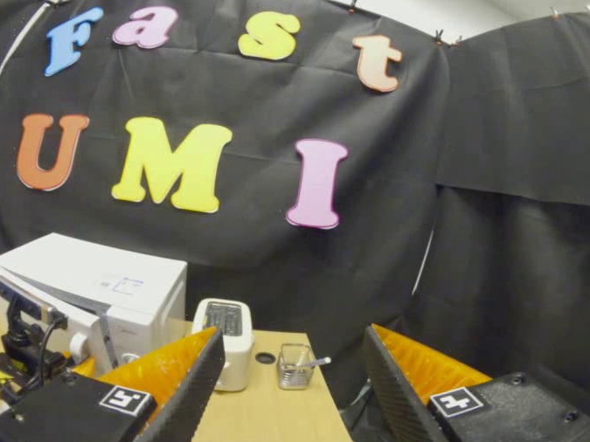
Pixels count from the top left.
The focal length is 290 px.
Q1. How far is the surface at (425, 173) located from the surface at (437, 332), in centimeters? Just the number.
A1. 66.0

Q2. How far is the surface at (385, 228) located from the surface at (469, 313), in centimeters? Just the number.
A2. 44.5

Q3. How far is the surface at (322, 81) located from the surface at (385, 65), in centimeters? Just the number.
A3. 29.3

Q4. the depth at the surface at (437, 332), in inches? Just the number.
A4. 31.7

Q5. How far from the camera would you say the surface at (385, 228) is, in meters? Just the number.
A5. 0.954

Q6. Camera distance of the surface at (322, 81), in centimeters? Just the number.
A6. 87.6

